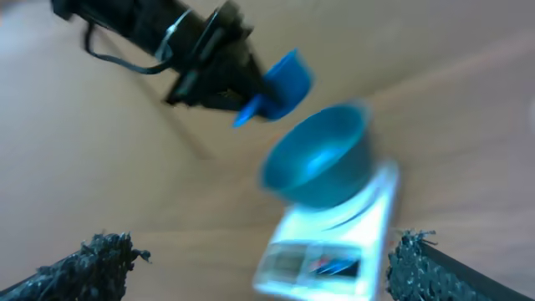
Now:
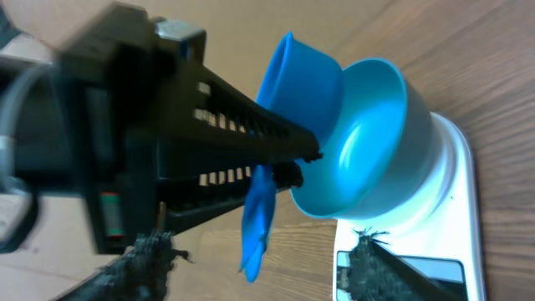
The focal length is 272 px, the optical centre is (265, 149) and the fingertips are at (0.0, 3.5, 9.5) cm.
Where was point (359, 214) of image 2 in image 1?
[300, 198]
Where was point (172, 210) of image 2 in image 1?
[208, 92]
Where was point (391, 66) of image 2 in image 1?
[358, 111]
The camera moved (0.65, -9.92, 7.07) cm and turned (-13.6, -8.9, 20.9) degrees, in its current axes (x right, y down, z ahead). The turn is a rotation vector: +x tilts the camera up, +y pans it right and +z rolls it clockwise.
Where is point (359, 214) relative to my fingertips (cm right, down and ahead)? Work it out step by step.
In image 1: (300, 198)
Lens distortion: small
Corrected for the turn = (300, 198) rotated by (13.6, 8.9, -20.9) degrees = (347, 111)
Disparity in y = 111 - 214 = -103 px
Pixels from centre = 111 - 149 = -38 px
Depth = (focal length * move down - pixels from centre * move ahead) / disparity = (272 * (-9.92) - (-38) * 7.07) / (-103) = (-2698.24 - (-268.66)) / (-103) = -2429.58 / (-103) = 23.6 cm
Right of the camera ~ 8.3 cm
Down from the camera ~ 5.7 cm
From the fingertips = (right, down, depth) - fingertips = (8.3, 5.7, 23.6) - (0.0, 3.5, 9.5) = (8.3, 2.2, 14.1) cm
If I closed now, would that point be between the fingertips? no
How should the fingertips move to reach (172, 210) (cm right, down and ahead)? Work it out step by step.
In image 1: (208, 92)
Lens distortion: small
Corrected for the turn = (208, 92) rotated by (13.6, 8.9, -20.9) degrees = (219, 42)
Disparity in y = 42 - 210 = -168 px
Pixels from centre = 42 - 149 = -107 px
Depth = (focal length * move down - pixels from centre * move ahead) / disparity = (272 * (-9.92) - (-107) * 7.07) / (-168) = (-2698.24 - (-756.49)) / (-168) = -1941.75 / (-168) = 11.6 cm
Right of the camera = (x - centre x) * depth / focal length = (172 - 265) * 11.6 / 272 = -4.0 cm
Down from the camera = (y - centre y) * depth / focal length = (210 - 149) * 11.6 / 272 = 2.6 cm
From the fingertips = (right, down, depth) - fingertips = (-4.0, 2.6, 11.6) - (0.0, 3.5, 9.5) = (-4.0, -0.9, 2.1) cm
If I closed now, would that point be between the fingertips? no
